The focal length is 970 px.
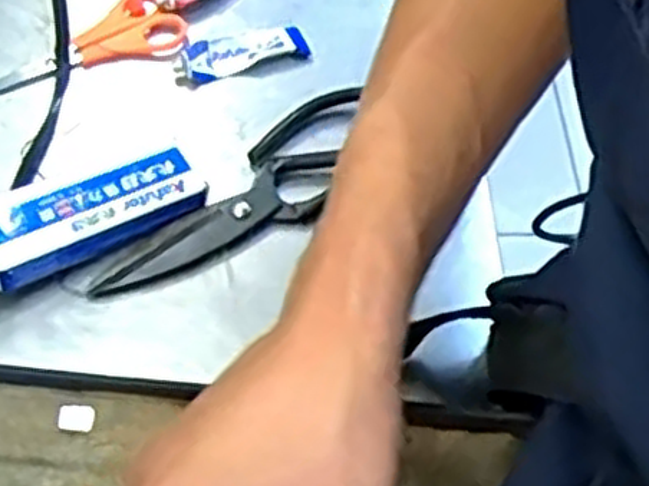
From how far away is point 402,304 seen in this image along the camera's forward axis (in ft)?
1.051

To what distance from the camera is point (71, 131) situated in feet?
1.723

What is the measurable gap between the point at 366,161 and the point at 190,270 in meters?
0.175

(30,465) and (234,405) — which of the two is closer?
(234,405)

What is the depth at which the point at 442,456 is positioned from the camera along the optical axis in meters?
0.397

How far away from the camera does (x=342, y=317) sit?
31.0 centimetres

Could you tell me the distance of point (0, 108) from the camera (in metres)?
0.536

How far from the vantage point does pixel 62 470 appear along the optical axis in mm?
379

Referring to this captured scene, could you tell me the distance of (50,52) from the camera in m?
0.553

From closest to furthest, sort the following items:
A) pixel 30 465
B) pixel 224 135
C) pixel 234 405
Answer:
pixel 234 405 → pixel 30 465 → pixel 224 135

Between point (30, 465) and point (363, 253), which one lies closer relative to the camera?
point (363, 253)

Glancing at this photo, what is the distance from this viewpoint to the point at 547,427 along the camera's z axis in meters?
0.358

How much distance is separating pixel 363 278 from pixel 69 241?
198mm

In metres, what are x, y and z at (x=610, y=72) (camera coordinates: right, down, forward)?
(0.078, -0.047, 0.266)

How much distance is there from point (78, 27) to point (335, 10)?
0.519 ft

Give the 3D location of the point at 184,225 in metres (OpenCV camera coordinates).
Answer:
(-0.071, -0.009, 0.488)

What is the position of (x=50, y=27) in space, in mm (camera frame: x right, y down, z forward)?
(-163, -128, 565)

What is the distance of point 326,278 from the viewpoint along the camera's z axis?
316 mm

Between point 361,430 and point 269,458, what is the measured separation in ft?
0.096

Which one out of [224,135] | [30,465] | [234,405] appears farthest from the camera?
[224,135]

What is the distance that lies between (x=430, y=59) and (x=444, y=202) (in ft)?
0.170

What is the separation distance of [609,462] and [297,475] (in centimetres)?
12.1
